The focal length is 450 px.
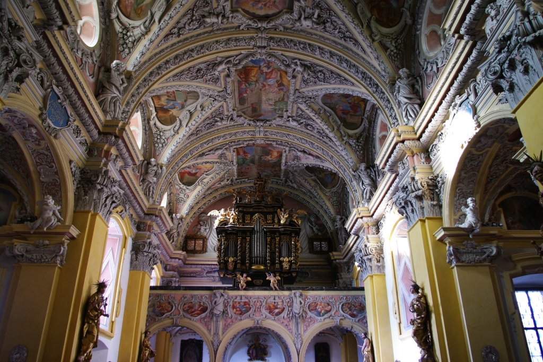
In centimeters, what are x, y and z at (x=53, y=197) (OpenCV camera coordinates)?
(-462, 34, 951)

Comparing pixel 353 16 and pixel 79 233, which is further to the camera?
pixel 353 16

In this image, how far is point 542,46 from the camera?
584 cm

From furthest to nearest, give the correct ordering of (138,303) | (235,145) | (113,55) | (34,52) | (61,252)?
(235,145) → (138,303) → (113,55) → (61,252) → (34,52)

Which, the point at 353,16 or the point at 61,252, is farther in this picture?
the point at 353,16

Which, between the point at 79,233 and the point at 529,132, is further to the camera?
the point at 79,233

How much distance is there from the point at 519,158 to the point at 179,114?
11.1 meters

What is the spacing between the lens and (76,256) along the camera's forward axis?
9.23 metres

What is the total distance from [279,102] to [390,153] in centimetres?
536

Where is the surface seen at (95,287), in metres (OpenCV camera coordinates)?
(-3.77, 2.29, 9.61)

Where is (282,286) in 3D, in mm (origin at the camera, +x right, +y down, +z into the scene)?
(410, 3992, 16953)

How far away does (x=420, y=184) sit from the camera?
395 inches

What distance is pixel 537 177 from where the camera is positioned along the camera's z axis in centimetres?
523

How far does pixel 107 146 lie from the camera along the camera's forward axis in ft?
33.9

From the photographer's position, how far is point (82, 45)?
9641 millimetres

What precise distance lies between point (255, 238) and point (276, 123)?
5.02 meters

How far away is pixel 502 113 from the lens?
302 inches

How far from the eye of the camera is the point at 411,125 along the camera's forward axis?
10742mm

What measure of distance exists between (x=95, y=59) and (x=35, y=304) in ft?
17.9

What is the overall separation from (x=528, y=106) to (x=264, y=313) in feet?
38.0

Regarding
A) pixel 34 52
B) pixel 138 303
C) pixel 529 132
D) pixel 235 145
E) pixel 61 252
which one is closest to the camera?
pixel 529 132

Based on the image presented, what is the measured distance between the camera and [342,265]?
19.2 metres

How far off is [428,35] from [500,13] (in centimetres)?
382
